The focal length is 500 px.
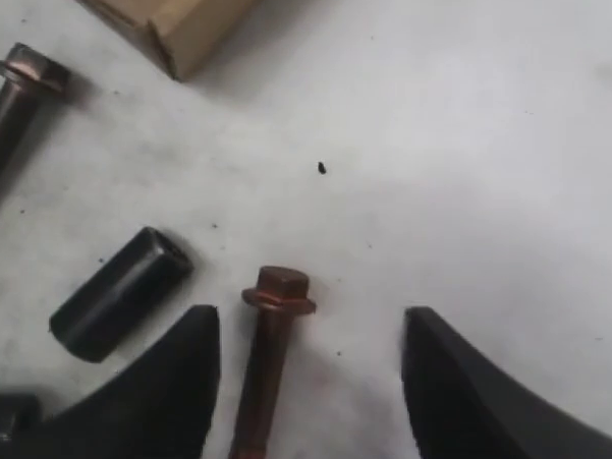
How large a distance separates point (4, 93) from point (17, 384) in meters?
0.076

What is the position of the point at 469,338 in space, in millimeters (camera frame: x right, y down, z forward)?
(47, 31, 146)

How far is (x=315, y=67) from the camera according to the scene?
5.63 inches

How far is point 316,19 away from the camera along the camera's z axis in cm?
14.3

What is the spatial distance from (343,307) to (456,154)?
5.6cm

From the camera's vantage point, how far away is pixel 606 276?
0.490 feet

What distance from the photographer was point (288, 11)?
143mm

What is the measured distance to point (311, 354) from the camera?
14.3cm

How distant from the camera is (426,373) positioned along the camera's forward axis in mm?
103

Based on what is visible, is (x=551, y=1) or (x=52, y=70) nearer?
(x=52, y=70)

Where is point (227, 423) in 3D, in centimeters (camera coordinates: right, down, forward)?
(-2.1, 5.3, 14.1)

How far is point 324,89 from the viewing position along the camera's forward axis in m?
0.143

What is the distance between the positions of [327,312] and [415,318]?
0.124 feet

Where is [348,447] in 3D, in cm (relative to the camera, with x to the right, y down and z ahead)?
(1.2, 6.1, 14.4)

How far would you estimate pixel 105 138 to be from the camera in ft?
0.454

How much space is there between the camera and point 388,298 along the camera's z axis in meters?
0.145

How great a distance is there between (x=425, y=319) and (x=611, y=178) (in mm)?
84

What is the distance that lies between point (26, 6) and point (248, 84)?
6.3 centimetres

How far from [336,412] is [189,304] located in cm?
5.1
